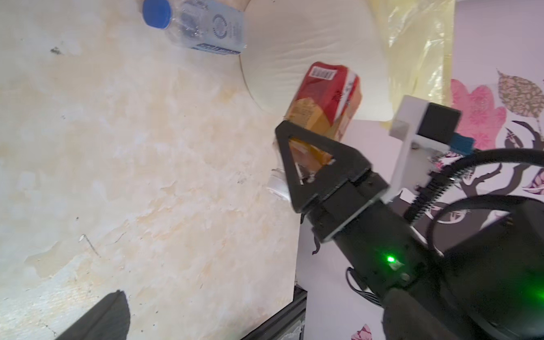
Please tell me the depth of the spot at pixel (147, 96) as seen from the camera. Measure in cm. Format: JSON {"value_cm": 32.9}
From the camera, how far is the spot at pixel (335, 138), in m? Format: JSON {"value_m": 0.266}
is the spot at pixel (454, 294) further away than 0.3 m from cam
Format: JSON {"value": false}
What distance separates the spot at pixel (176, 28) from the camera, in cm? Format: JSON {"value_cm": 35.2}
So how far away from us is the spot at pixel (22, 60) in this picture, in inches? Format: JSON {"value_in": 8.8}
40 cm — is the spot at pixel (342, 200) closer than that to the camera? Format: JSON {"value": true}
